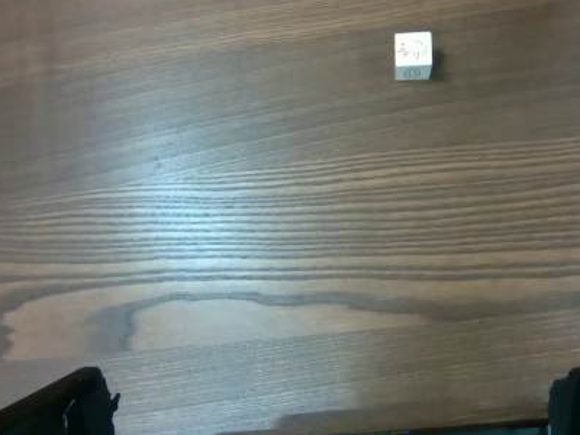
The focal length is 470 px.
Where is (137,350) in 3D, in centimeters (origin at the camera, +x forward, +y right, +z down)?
(43.3, -13.5, 11.9)

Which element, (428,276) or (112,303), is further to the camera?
(112,303)

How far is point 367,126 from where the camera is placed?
416 millimetres

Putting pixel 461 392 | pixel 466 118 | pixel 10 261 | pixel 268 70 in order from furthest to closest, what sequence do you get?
pixel 10 261, pixel 268 70, pixel 466 118, pixel 461 392

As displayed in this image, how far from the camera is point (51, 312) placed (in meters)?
0.456

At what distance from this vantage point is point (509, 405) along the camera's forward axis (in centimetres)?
35.9

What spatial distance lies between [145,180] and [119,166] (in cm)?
3.1

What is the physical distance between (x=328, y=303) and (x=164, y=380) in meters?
0.160

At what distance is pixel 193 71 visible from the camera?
46.0 centimetres

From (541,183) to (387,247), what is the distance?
0.141m

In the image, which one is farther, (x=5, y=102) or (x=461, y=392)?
(x=5, y=102)

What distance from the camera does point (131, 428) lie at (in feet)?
1.395

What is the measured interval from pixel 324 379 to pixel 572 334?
0.207 m

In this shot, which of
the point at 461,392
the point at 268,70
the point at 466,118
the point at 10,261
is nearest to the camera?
the point at 461,392

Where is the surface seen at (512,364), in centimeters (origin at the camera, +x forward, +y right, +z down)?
(36.3, 18.1, 12.0)

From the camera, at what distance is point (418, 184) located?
0.399m

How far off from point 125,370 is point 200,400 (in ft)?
0.246

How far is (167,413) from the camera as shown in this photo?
420mm

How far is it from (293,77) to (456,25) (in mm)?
154

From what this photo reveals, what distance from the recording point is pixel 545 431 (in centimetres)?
32.3

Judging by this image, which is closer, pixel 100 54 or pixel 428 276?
pixel 428 276

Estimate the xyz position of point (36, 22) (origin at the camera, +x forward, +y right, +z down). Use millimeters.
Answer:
(506, -254, -198)

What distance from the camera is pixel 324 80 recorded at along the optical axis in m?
0.431
